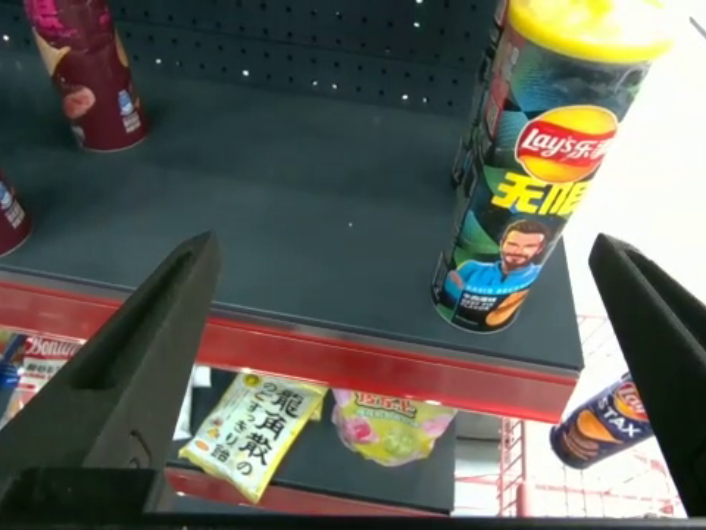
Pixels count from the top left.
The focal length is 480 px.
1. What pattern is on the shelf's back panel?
Rows of small round holes
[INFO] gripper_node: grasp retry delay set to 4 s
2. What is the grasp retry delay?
The grasp retry delay is 4 s.
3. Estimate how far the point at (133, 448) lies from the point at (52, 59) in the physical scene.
Approx. 40 centimeters.
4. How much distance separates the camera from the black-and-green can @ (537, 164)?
Approx. 22 centimeters.
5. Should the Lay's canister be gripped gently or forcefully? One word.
Gently
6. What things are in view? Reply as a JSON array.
["chip canister with yellow lid", "maroon cans", "dark blue canister", "yellow-and-white candy bag", "green-and-pink bag", "red-and-white package", "dark shelves with red edges", "red wire cart", "gripper fingers"]
